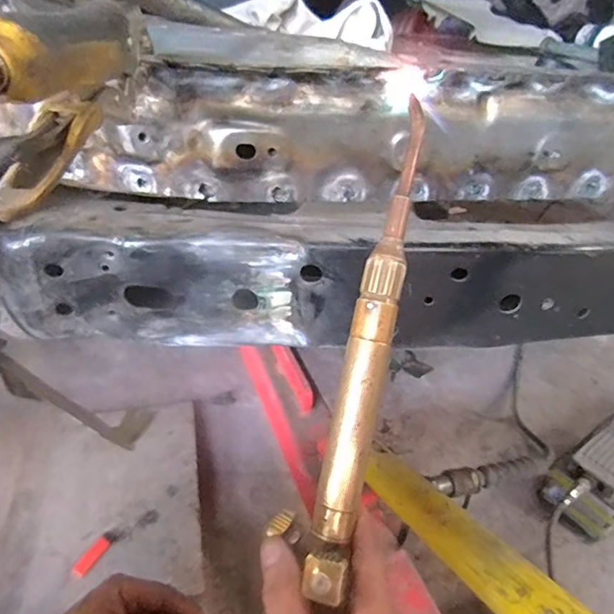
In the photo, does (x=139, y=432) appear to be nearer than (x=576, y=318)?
No

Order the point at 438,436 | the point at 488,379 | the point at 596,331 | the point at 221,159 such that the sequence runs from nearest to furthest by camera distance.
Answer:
1. the point at 221,159
2. the point at 596,331
3. the point at 438,436
4. the point at 488,379

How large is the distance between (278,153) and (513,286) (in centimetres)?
22.4

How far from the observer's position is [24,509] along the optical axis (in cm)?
90.5

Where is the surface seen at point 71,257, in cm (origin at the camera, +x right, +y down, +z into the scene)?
(-19.5, -4.1, 39.8)

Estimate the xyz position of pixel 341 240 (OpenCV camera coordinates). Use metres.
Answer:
(0.028, -0.054, 0.392)

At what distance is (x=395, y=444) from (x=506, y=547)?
1.971 ft

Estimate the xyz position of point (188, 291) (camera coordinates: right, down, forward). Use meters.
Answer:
(-0.101, -0.013, 0.411)

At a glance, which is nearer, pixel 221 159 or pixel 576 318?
pixel 221 159

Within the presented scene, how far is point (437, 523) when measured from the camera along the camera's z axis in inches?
19.90

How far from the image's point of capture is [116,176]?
0.38 metres

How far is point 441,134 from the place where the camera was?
0.37 meters

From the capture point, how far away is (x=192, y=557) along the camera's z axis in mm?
835

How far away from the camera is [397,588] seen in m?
0.65

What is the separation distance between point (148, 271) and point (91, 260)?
4.8 centimetres

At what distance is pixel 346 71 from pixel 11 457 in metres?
1.04

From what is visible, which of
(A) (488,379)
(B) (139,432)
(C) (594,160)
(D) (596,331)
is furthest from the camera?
(A) (488,379)

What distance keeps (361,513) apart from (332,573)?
0.159 ft

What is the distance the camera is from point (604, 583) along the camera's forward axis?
86.3 cm

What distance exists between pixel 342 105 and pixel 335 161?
4.0 centimetres

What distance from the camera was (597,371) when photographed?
1.27m

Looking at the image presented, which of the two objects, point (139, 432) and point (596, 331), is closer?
point (596, 331)

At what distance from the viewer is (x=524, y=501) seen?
954 mm
